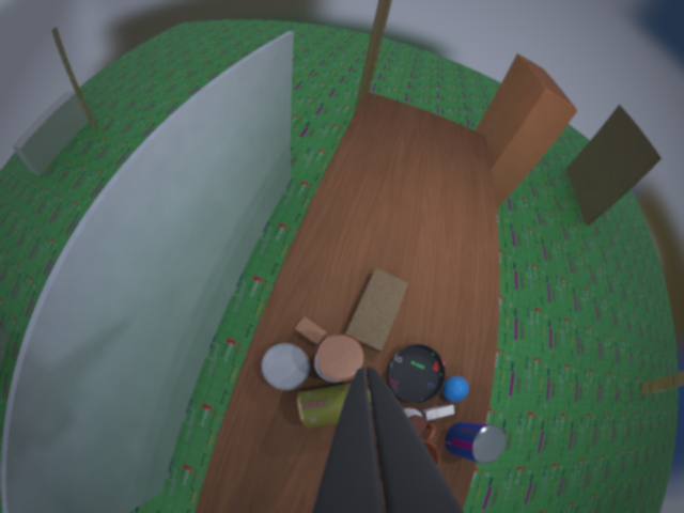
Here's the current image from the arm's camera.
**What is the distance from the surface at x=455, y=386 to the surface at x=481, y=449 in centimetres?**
approximately 13.6 centimetres

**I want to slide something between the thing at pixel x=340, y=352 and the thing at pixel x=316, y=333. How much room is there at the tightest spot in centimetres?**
approximately 0.9 centimetres

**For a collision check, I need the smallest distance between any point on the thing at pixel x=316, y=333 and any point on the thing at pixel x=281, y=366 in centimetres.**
approximately 2.6 centimetres

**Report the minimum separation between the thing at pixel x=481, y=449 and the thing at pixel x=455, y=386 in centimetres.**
approximately 4.9 centimetres

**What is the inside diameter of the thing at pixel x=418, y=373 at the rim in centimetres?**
approximately 11.5 centimetres

